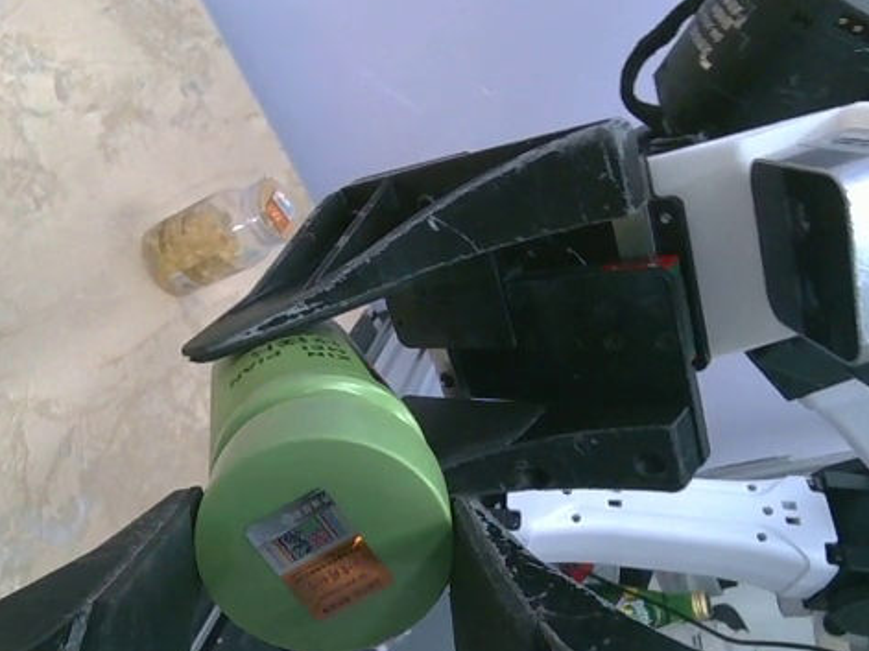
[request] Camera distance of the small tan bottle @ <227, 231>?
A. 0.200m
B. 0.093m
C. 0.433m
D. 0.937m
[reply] C
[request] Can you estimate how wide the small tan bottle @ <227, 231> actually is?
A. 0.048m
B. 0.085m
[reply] A
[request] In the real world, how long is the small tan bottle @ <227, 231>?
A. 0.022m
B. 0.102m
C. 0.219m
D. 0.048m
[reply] B
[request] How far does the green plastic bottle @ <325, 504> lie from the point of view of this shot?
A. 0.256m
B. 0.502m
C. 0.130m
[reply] C
